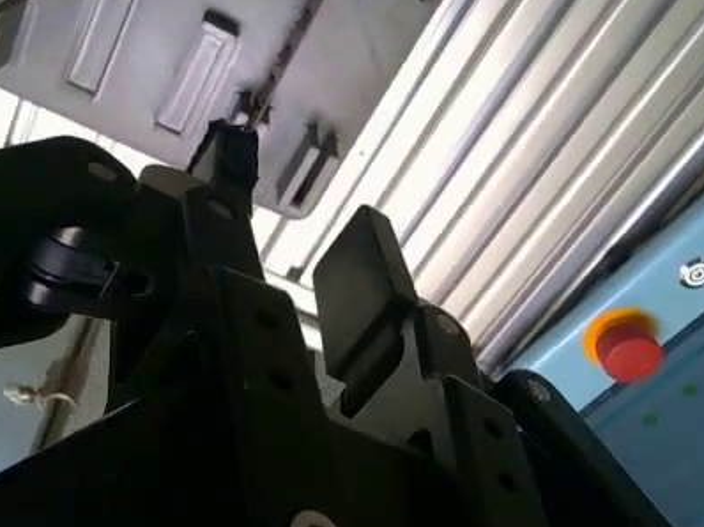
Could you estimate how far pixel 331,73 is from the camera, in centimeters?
Approximately 31.4 cm
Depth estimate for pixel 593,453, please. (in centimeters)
Approximately 10.6 cm
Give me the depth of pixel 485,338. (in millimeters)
Approximately 418 mm
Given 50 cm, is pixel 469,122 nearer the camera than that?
Yes
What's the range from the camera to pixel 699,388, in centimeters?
Approximately 41.0 cm
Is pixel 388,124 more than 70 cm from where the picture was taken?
No
